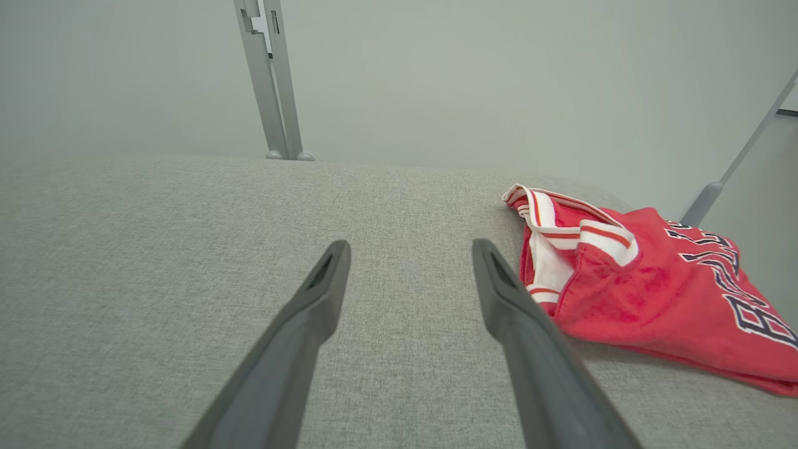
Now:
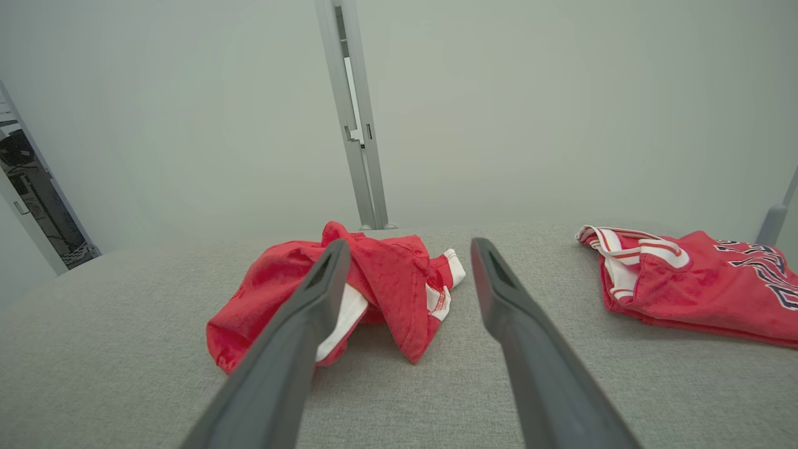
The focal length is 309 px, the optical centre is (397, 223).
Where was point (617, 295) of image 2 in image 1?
[536, 297]
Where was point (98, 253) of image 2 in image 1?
out of view
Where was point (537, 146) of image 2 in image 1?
[486, 77]
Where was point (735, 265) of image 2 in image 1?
[688, 260]
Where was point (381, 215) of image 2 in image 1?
[294, 141]
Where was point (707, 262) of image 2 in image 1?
[658, 255]
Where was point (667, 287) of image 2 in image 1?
[605, 294]
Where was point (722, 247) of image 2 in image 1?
[673, 232]
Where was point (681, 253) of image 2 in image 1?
[631, 244]
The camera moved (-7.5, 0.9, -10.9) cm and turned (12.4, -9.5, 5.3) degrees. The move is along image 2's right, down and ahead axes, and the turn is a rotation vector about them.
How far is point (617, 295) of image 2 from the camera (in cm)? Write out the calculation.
Match in image 1: (536, 297)
Lens distortion: small
Without the rotation = (536, 297) rotated by (-12.4, 9.5, -5.3) degrees = (629, 366)
Disparity in y = 366 - 295 = 71 px
Pixels from centre = 366 - 223 = 143 px
Depth = (focal length × move down - pixels from centre × move ahead) / disparity = (309 × 0.9 - 143 × (-10.9)) / 71 = (278.1 - (-1558.7)) / 71 = 1836.8 / 71 = 25.9 cm
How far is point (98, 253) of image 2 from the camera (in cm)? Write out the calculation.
Match in image 1: out of view, so can't triangulate
Estimated depth ≈ 102.1 cm
